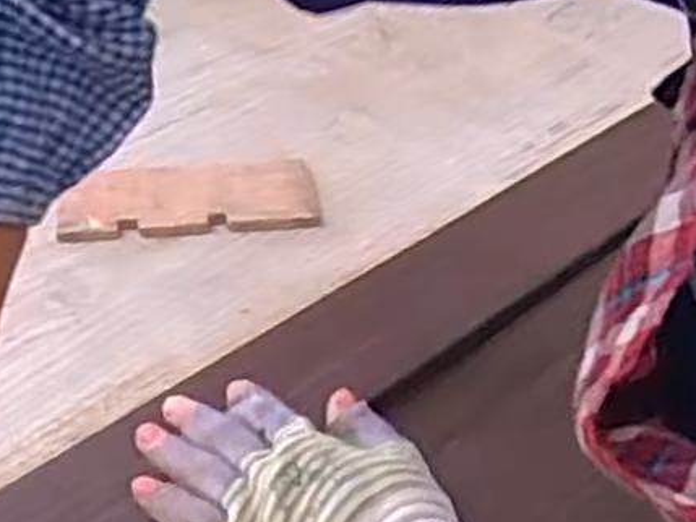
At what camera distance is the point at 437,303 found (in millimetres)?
648

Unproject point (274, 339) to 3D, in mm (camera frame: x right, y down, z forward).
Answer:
(-40, 42, 613)

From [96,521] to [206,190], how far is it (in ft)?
1.05

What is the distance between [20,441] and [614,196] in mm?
385

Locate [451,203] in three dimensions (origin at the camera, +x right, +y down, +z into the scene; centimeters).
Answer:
(6.8, -4.0, 78.8)

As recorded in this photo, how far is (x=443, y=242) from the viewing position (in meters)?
0.70

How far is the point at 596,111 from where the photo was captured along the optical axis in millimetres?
883

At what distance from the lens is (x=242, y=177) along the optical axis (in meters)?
0.79

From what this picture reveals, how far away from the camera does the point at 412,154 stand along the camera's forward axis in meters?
0.83

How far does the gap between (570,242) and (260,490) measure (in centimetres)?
28.6

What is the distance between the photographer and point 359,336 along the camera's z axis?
24.40 inches

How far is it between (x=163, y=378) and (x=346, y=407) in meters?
0.13

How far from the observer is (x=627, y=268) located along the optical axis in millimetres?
299

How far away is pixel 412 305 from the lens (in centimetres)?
64.5

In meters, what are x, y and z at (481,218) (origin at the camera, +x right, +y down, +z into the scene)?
(0.080, -0.027, 0.722)

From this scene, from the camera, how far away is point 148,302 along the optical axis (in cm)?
68.7

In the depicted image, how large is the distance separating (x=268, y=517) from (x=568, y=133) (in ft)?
1.60
